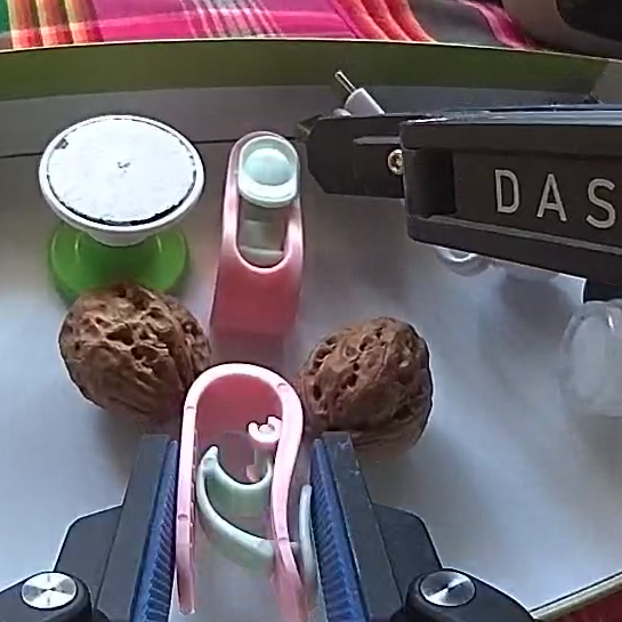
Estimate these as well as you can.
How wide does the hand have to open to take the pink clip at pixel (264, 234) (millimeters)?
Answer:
17
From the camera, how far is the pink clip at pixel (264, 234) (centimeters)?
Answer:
15.5
